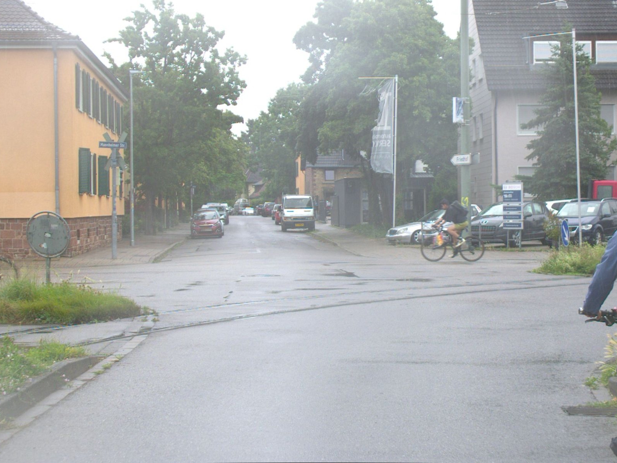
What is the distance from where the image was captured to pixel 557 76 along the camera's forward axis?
57572mm

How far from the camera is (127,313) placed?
18156 mm

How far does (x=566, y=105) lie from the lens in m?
56.5

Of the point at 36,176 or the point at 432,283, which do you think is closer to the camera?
the point at 432,283

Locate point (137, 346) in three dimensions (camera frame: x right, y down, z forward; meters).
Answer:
(-1.85, 1.24, 14.27)

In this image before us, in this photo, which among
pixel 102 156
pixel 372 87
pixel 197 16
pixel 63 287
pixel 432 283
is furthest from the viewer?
pixel 197 16

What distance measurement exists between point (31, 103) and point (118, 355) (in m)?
29.0

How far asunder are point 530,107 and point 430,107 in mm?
6921

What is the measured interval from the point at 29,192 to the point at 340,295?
21003 millimetres

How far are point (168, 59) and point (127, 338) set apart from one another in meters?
53.6

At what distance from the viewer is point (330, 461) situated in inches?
318

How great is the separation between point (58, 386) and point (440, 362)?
4479 millimetres

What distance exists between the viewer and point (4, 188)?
41.3 meters

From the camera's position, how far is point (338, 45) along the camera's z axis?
64.4 m

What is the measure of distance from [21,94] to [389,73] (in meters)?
20.4

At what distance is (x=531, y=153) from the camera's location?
61.8m

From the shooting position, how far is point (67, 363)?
12040 mm

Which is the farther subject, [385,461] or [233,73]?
[233,73]

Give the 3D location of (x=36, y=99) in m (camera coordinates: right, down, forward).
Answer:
(-8.47, -4.08, 41.22)

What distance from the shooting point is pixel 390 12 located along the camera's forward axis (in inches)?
2303

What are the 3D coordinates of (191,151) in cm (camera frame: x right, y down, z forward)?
(-587, -399, 6622)

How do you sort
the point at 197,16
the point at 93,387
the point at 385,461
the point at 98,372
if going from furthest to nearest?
1. the point at 197,16
2. the point at 98,372
3. the point at 93,387
4. the point at 385,461

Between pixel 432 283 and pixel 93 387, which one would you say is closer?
pixel 93 387
